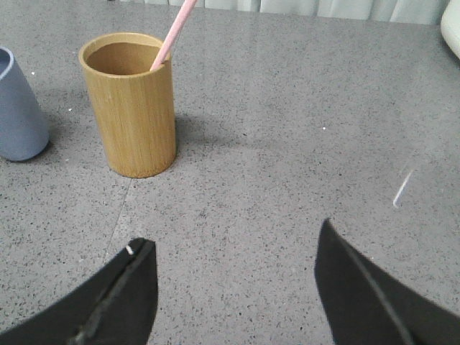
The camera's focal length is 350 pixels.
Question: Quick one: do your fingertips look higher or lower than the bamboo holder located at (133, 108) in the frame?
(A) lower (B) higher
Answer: A

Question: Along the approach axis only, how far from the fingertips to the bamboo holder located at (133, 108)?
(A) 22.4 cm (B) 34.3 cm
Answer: A

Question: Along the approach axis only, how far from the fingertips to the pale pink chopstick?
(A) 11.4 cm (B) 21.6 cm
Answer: B

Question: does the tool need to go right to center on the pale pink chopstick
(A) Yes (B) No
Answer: B

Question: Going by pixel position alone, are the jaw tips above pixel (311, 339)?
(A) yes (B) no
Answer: A

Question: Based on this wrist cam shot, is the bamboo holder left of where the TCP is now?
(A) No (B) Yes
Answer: B

